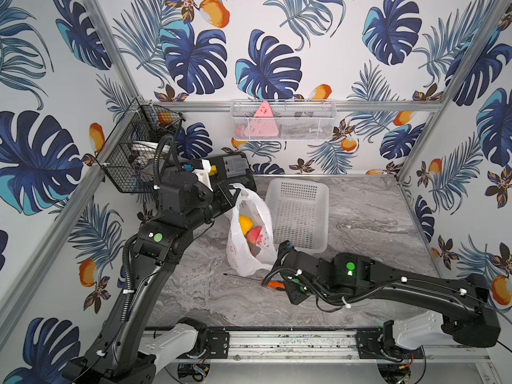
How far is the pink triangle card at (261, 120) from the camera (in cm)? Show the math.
Edges: (261, 104), (261, 137)
Real size ≈ 12.3 cm
Size in the image = 137 - 104 = 33 px
Focal length ≈ 240 px
Distance = focal length × real size / size in the image = 240 × 12.3 / 33 = 89.5 cm
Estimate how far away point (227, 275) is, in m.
0.906
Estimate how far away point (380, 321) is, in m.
0.811
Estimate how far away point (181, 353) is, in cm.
59.8
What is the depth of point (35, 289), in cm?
50.5
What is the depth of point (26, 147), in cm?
53.0
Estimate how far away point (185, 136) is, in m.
1.086
